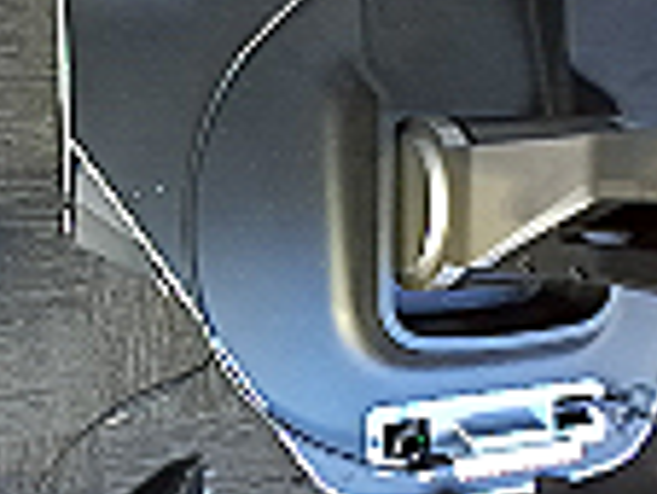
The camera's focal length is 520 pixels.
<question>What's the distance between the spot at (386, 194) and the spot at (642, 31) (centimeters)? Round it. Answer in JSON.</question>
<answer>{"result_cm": 32}</answer>
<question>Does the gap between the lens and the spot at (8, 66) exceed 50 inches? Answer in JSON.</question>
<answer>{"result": false}</answer>
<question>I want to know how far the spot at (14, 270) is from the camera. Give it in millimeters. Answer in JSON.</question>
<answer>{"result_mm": 590}</answer>
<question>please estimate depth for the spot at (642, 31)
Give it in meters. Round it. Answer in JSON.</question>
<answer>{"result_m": 0.52}</answer>
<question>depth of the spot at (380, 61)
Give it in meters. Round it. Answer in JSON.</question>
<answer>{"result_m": 0.46}</answer>
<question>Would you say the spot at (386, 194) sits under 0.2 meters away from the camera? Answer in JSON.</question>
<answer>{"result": false}</answer>
